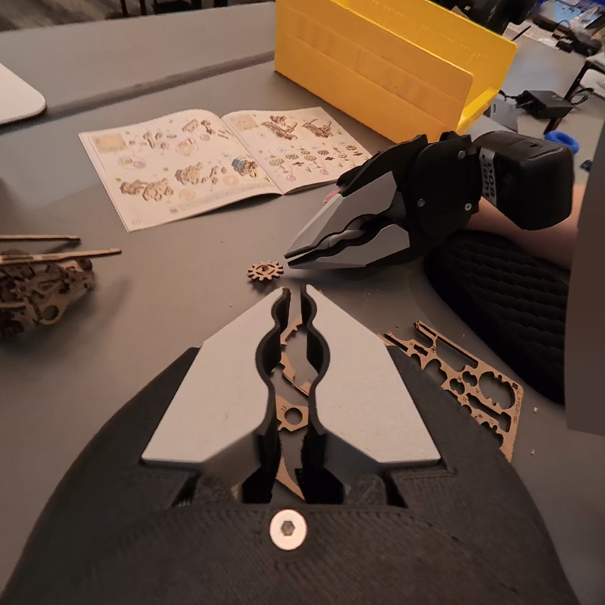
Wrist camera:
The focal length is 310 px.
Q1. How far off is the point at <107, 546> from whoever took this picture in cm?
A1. Roughly 5 centimetres.

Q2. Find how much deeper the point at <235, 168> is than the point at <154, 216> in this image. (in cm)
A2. Roughly 5 centimetres.

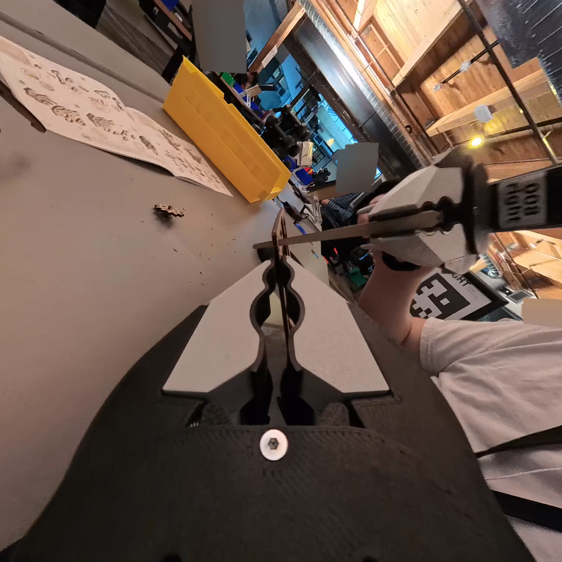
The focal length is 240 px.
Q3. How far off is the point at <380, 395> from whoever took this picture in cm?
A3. Roughly 6 centimetres.

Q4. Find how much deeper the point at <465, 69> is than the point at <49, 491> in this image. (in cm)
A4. Roughly 326 centimetres.

